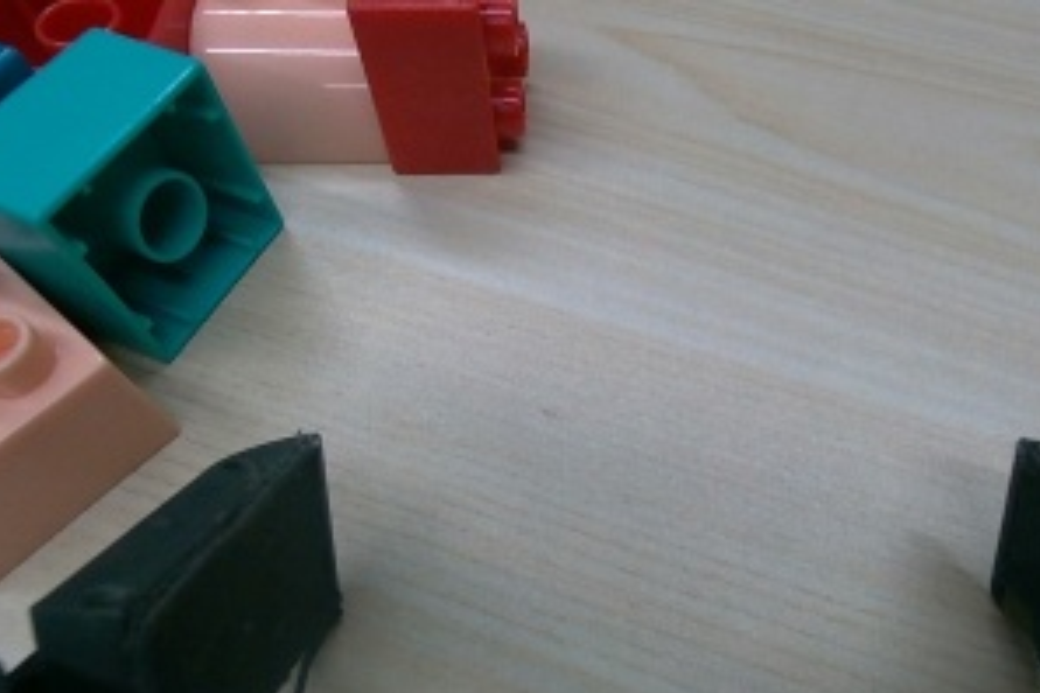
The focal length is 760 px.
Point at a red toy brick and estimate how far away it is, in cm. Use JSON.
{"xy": [446, 47], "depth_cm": 11.4}
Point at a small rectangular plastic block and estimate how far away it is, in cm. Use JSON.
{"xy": [99, 180], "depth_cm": 9.8}
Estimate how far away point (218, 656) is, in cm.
6.4
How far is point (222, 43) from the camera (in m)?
0.124
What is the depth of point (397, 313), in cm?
12.2
